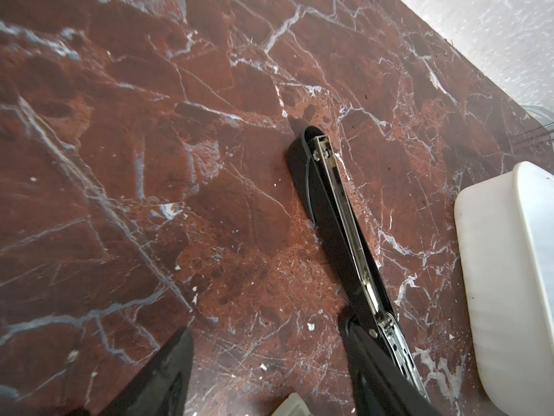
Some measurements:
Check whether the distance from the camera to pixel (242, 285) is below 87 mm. no
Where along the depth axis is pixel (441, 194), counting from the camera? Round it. 29 cm
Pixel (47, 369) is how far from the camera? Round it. 10 cm
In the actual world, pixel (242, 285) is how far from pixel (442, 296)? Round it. 22 cm
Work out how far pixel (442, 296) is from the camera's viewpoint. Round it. 25 cm
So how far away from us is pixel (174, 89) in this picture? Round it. 16 cm
